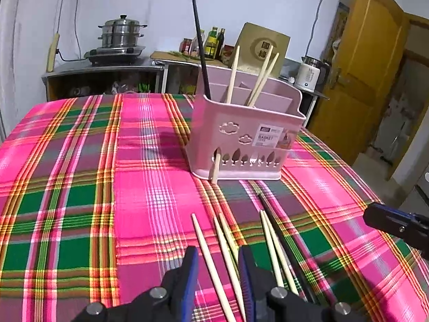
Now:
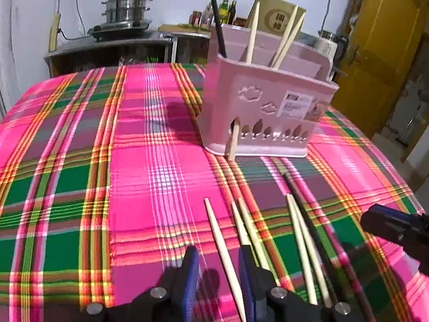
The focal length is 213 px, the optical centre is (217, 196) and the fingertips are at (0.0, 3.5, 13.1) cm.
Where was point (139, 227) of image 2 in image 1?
[139, 236]
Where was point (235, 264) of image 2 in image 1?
[217, 265]
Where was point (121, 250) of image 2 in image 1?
[124, 253]
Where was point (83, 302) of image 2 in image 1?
[93, 294]
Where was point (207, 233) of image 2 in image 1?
[194, 241]
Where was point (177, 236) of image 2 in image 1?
[170, 243]
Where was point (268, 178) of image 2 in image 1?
[245, 198]
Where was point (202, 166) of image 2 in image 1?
[190, 188]
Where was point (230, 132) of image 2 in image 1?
[213, 159]
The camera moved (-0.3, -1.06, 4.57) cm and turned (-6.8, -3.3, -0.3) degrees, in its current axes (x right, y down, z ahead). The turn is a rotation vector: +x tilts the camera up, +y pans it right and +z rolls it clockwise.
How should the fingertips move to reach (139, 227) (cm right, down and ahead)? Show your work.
Match in image 1: (139, 236)
Lens distortion: small
Corrected for the turn = (139, 236) rotated by (6.8, 3.3, 0.3) degrees = (154, 209)
Disparity in y = 209 - 227 = -18 px
Pixels from centre = 209 - 196 = 13 px
Depth = (focal length × move down - pixels from centre × move ahead) / disparity = (213 × (-1.06) - 13 × 4.57) / (-18) = (-225.78 - 59.41) / (-18) = -285.19 / (-18) = 15.8 cm
Right of the camera ≈ -6.1 cm
Down from the camera ≈ 2.4 cm
Offset = (right, down, depth) - fingertips = (-6.1, 2.4, 15.8) - (0.0, 3.5, 13.1) = (-6.1, -1.1, 2.7) cm
Would closing now pinch that exact spot? no
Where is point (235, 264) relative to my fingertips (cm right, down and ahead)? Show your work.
Match in image 1: (217, 265)
Lens distortion: small
Corrected for the turn = (217, 265) rotated by (6.8, 3.3, 0.3) degrees = (229, 238)
Disparity in y = 238 - 264 = -26 px
Pixels from centre = 238 - 196 = 42 px
Depth = (focal length × move down - pixels from centre × move ahead) / disparity = (213 × (-1.06) - 42 × 4.57) / (-26) = (-225.78 - 191.94) / (-26) = -417.72 / (-26) = 16.1 cm
Right of the camera ≈ 1.4 cm
Down from the camera ≈ 5.3 cm
Offset = (right, down, depth) - fingertips = (1.4, 5.3, 16.1) - (0.0, 3.5, 13.1) = (1.4, 1.8, 3.0) cm
Would closing now pinch that exact spot? no
